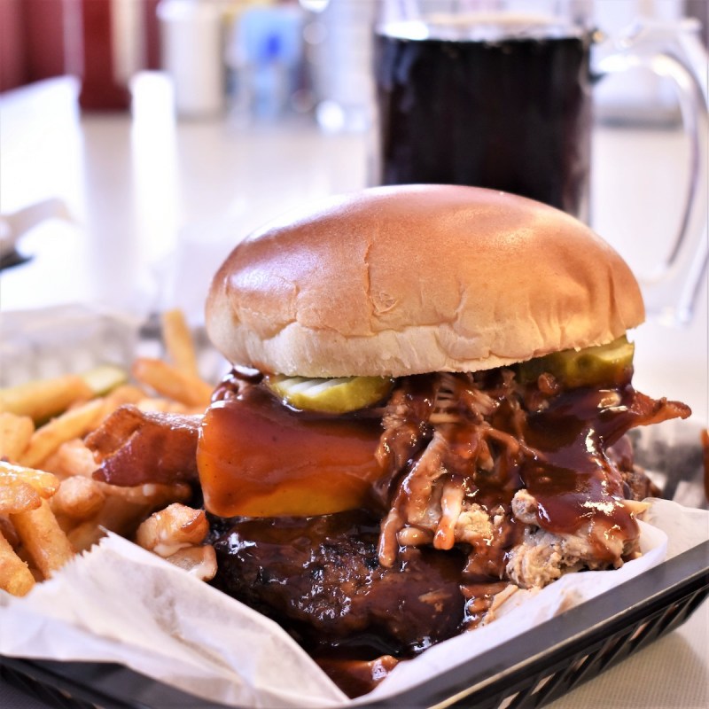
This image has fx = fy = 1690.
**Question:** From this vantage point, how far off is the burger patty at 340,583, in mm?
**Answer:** approximately 421 millimeters

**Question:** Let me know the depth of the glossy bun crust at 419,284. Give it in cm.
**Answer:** approximately 41.9 centimeters

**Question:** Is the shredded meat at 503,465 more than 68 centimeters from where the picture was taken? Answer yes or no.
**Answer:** no

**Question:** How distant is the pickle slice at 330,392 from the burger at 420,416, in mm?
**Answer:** approximately 24 millimeters

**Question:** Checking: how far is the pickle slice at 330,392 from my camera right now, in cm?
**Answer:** approximately 42.7 centimeters

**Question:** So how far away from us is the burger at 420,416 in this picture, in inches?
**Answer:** approximately 16.8 inches

